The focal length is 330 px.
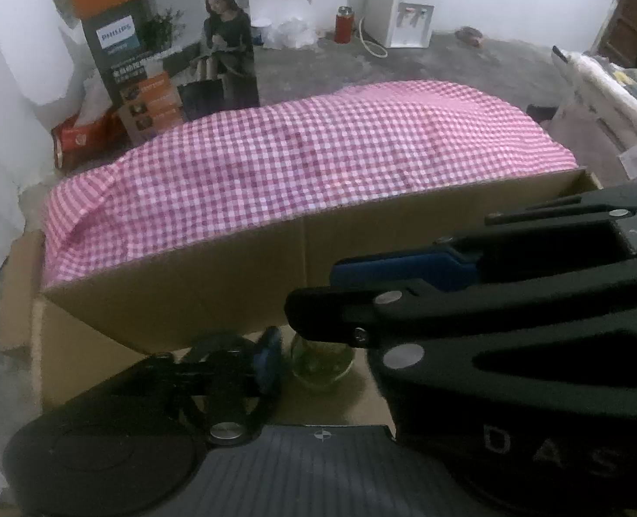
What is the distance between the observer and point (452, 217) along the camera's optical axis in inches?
5.38

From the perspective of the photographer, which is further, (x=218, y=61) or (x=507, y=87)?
(x=507, y=87)

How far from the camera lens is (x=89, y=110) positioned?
2.581ft

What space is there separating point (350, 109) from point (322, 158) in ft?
0.22

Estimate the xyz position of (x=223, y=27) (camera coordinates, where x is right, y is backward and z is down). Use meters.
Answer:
(-0.239, -0.631, -0.573)

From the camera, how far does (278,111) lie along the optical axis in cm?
25.6

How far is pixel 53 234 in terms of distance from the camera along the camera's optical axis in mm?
219

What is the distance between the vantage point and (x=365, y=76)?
1.10m

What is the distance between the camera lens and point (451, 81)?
1138 mm

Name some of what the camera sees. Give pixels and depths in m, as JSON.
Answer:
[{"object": "pink-and-white checked cloth", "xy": [306, 164], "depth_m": 0.234}]

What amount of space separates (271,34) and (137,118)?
2.628 ft

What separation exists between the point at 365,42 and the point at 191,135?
1370 millimetres

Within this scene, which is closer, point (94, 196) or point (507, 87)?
point (94, 196)

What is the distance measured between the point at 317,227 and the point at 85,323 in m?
0.12

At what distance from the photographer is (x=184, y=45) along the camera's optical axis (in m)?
0.62

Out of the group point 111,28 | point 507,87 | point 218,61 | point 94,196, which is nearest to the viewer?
point 94,196

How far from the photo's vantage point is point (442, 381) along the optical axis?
48 mm

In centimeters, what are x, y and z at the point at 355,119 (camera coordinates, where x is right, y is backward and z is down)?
(3.1, -25.9, -11.9)
